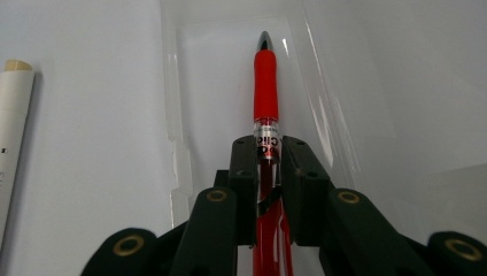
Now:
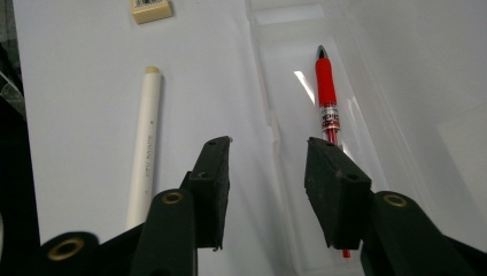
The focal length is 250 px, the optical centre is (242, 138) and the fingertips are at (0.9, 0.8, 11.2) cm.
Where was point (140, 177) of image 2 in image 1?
out of view
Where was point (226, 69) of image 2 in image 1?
[132, 63]
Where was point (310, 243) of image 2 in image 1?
out of view
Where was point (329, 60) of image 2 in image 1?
[273, 53]
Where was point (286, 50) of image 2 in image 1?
[219, 34]
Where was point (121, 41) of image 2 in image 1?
out of view
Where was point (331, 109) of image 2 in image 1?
[268, 129]
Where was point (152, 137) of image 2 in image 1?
[6, 174]
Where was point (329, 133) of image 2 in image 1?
[261, 166]
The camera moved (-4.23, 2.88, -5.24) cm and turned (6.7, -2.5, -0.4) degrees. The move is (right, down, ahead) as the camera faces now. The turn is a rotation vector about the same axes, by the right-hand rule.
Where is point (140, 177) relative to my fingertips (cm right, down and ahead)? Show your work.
Match in image 1: out of view, so can't triangulate
Depth ~ 15.5 cm
Right of the camera = (x - centre x) * depth / focal length = (140 - 242) * 15.5 / 250 = -6.3 cm
Down from the camera = (y - centre y) * depth / focal length = (177 - 138) * 15.5 / 250 = 2.4 cm
From the fingertips = (right, down, depth) - fingertips = (-6.3, 2.4, 15.5) - (0.9, 0.8, 11.2) = (-7.2, 1.6, 4.3) cm
Between the fingers? no
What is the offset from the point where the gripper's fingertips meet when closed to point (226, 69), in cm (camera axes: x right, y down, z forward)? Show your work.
Match in image 1: (132, 63)
Lens distortion: small
Corrected for the turn = (132, 63) rotated by (-6.7, 2.5, 0.4) degrees = (148, 94)
Shift in x = 148 - 226 = -78 px
Pixels from centre = 148 - 242 = -94 px
Depth = (focal length * move right - pixels from centre * move ahead) / shift = (250 * (-4.23) - (-94) * (-5.24)) / (-78) = (-1057.5 - 492.56) / (-78) = -1550.06 / (-78) = 19.9 cm
Right of the camera = (x - centre x) * depth / focal length = (226 - 242) * 19.9 / 250 = -1.3 cm
Down from the camera = (y - centre y) * depth / focal length = (69 - 138) * 19.9 / 250 = -5.5 cm
From the fingertips = (right, down, depth) - fingertips = (-1.3, -5.5, 19.9) - (0.9, 0.8, 11.2) = (-2.2, -6.3, 8.7) cm
Between the fingers? no
